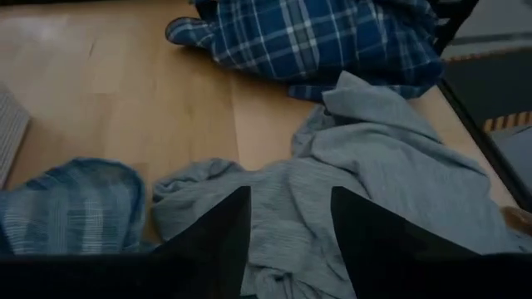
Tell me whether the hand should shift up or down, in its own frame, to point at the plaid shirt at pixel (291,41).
up

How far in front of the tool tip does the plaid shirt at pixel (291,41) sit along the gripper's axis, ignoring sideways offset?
approx. 187mm

